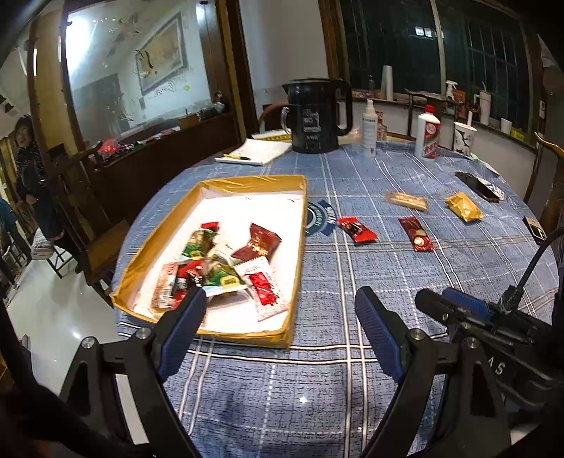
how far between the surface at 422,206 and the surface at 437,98 The direct distance between the surface at 422,206 and the surface at 437,98 works out to 135.4 centimetres.
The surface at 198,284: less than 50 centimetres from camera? yep
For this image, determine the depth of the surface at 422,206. The estimated depth of the surface at 422,206 from the camera is 33.6 centimetres.
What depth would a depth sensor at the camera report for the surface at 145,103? The surface at 145,103 appears at a camera distance of 109.3 centimetres.
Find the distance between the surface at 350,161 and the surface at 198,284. distance from the surface at 350,161 to the surface at 198,284 is roughly 49.8 centimetres
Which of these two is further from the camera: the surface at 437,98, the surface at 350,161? Between the surface at 437,98 and the surface at 350,161, the greater distance from the camera belongs to the surface at 437,98.
